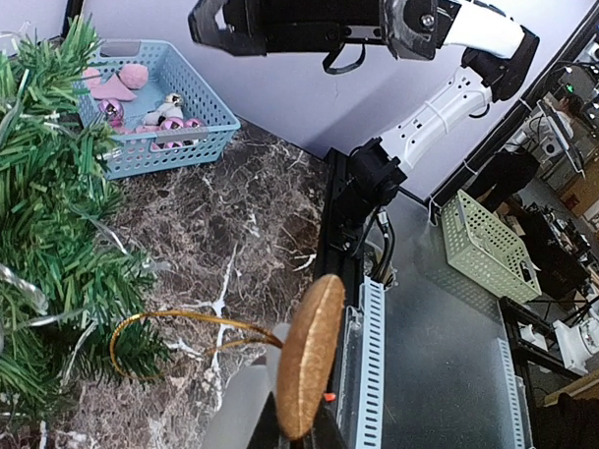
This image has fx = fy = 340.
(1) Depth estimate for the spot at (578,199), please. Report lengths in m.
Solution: 4.121
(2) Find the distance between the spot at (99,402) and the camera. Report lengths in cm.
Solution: 24.1
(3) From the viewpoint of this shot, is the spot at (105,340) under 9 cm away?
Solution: No.
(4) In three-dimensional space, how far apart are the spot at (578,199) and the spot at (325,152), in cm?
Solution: 555.0
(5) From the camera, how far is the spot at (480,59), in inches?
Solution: 16.4
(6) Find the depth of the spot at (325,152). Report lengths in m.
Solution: 0.779
